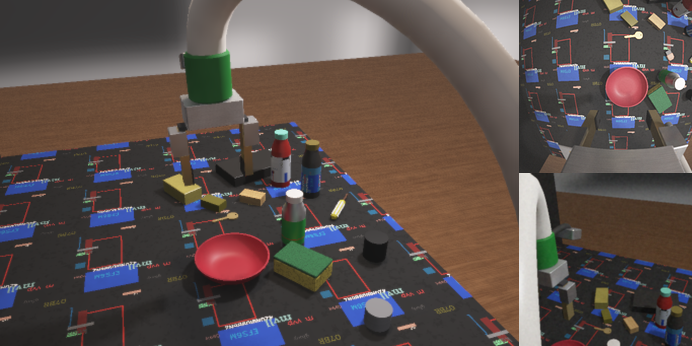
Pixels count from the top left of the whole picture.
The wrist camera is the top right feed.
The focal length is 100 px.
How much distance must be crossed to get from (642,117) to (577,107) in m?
0.252

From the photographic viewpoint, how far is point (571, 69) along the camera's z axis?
352 mm

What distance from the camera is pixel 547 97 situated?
1.320ft

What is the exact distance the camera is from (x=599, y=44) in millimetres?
316

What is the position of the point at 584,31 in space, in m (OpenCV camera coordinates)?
(-0.076, -0.181, 0.310)

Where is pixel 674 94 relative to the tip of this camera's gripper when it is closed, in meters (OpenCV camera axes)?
(0.224, -0.019, 0.161)

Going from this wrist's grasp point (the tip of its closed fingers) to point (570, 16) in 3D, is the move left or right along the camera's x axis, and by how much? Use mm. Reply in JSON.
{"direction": "left", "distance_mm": 160}

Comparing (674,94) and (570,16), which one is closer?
(570,16)

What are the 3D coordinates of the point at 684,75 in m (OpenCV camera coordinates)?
(0.281, -0.042, 0.301)

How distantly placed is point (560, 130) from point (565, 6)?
1.726ft

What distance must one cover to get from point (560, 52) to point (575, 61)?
0.234ft

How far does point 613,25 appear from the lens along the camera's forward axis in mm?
293

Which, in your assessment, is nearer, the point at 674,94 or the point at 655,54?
the point at 655,54

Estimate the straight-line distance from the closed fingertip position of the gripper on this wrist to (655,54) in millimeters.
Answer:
243

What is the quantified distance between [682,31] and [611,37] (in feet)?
0.828

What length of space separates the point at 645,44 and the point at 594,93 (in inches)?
9.42

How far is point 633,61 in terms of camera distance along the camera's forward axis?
31.7 cm

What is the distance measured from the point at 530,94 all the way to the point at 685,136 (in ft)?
2.586

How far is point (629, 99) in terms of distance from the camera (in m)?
0.342

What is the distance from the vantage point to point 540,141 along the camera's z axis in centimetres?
50.9

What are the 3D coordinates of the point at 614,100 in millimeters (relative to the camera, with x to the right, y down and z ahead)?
(28, 44, 336)

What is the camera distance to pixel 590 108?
0.385 metres

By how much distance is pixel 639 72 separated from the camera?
0.299 metres
